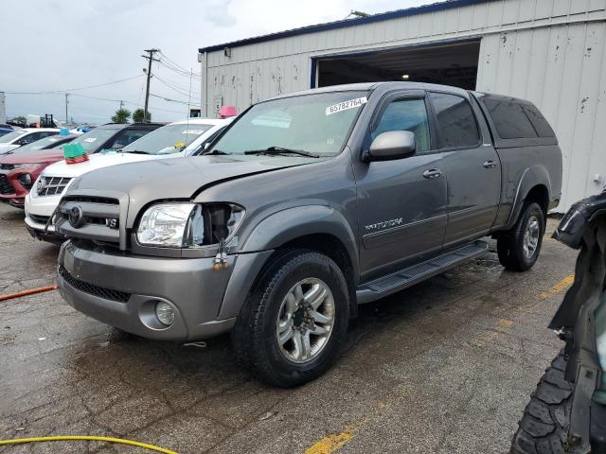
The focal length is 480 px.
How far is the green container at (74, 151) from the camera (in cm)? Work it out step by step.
Endpoints: (62, 151), (86, 151)
Physical size ≈ 30.0 cm
Size in the image = 86 - 62 = 24 px
Distance from the camera = focal length × physical size / size in the image = 480 × 30.0 / 24 = 600.0 cm
